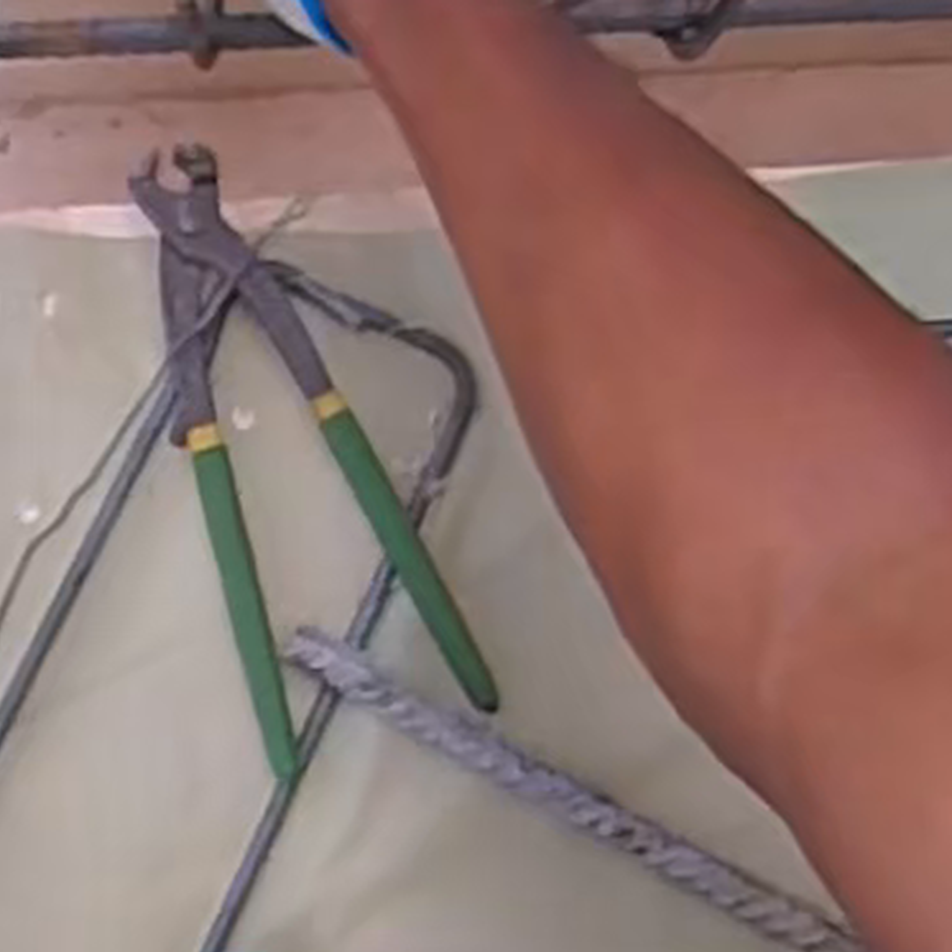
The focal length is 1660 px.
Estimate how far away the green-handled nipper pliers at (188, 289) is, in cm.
57.6
